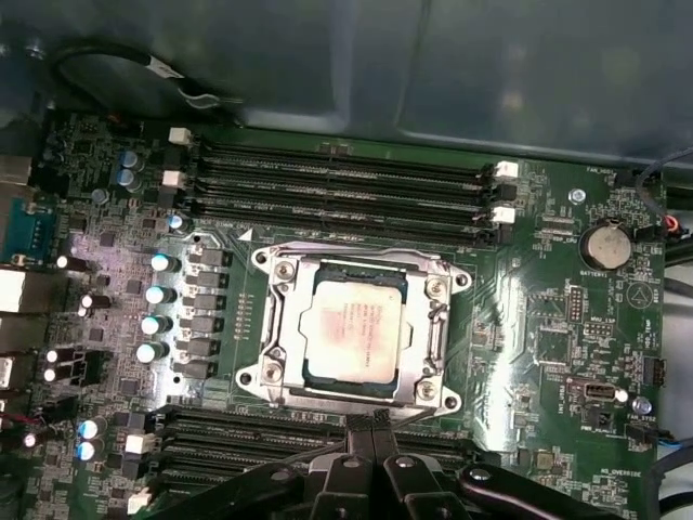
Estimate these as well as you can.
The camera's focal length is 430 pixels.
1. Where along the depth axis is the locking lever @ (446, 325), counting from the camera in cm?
19.5 cm
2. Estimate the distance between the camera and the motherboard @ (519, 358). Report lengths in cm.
19.8 cm
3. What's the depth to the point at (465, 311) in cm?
20.0 cm
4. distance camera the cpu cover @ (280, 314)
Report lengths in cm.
19.5 cm
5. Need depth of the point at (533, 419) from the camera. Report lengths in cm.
19.5 cm
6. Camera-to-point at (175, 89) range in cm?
18.2 cm
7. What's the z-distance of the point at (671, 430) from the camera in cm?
20.7 cm
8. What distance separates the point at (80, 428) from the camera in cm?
18.7 cm
